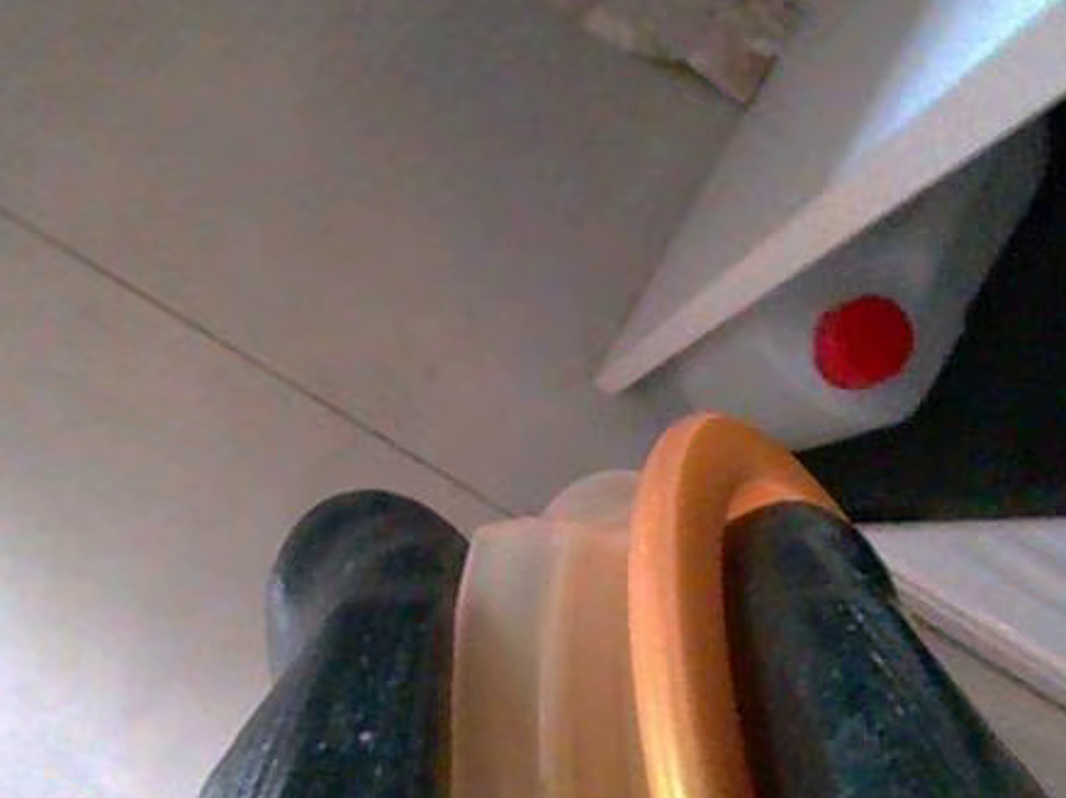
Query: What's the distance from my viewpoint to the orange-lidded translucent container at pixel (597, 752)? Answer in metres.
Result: 0.075 m
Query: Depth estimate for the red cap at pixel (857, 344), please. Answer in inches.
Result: 18.3 in
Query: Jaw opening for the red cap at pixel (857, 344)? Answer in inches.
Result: 1.8 in
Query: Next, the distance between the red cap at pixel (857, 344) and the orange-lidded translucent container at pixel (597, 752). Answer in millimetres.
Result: 429 mm
